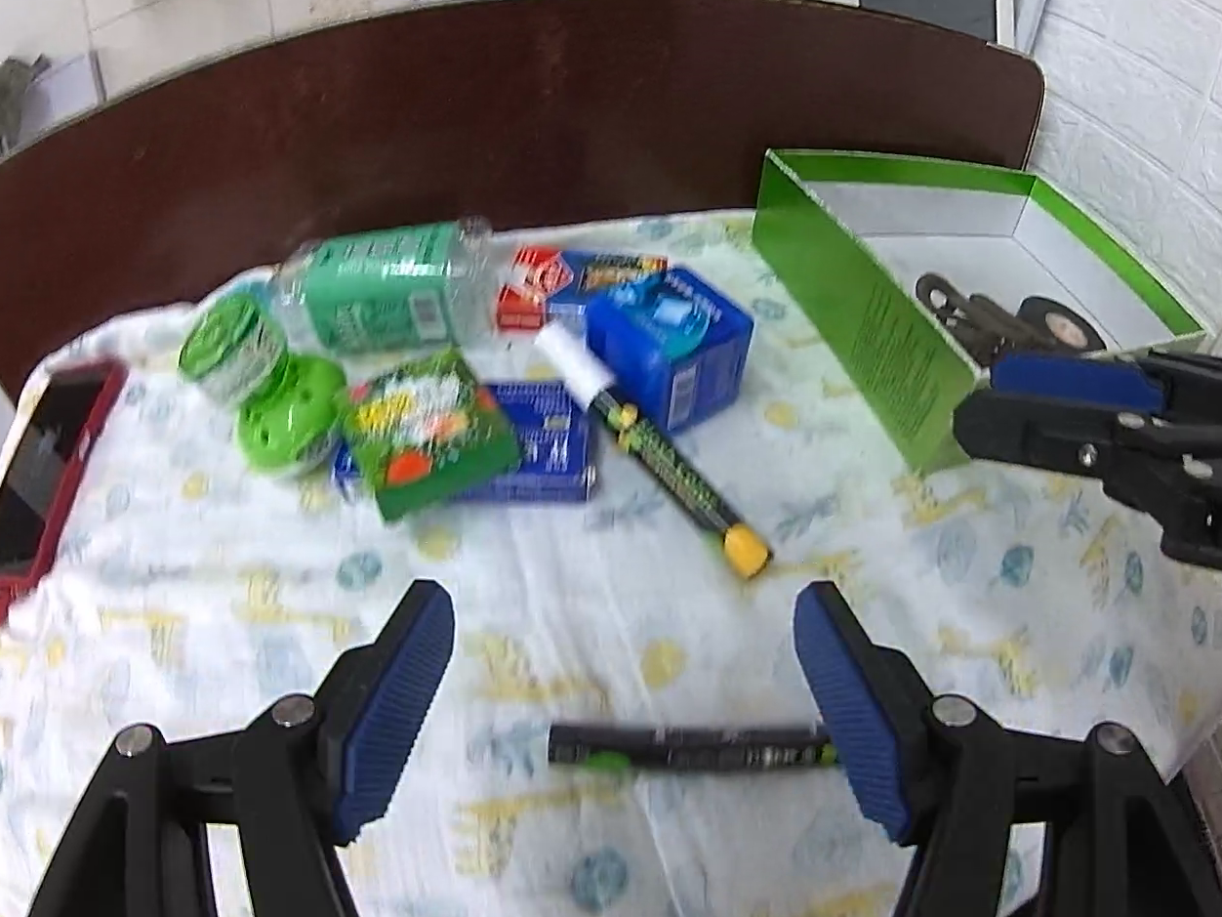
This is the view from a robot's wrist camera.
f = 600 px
Q: If you cut the photo in half but wanted to keep the green bottle at pixel x=415, y=284, which half would you throw away, right or left?
A: right
Q: To reach the green bottle at pixel x=415, y=284 from the image centre, should the gripper move away from or towards the image's right edge?
A: away from
